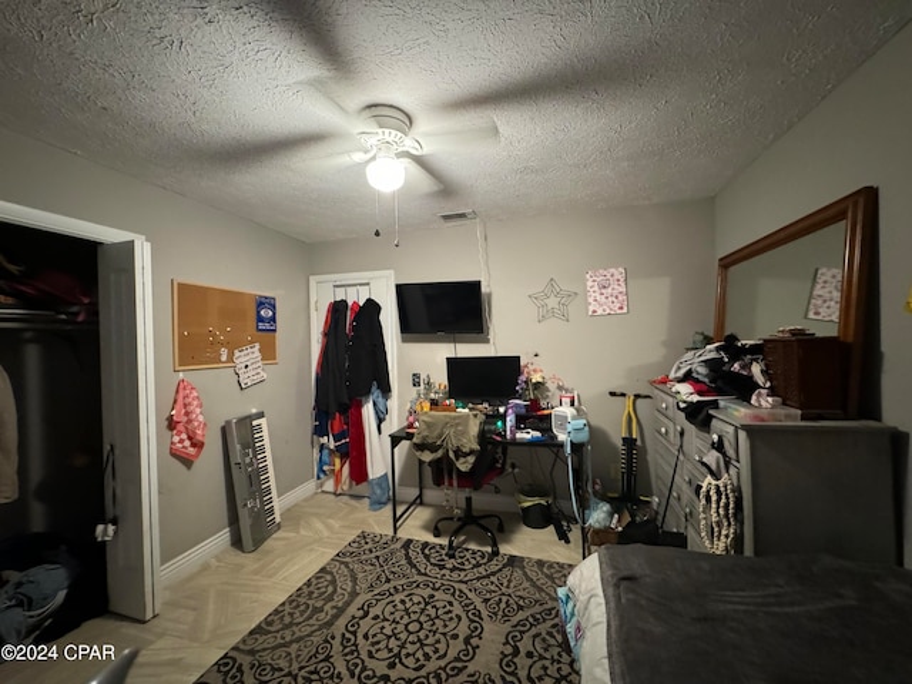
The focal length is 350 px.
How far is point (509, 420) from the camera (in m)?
2.383
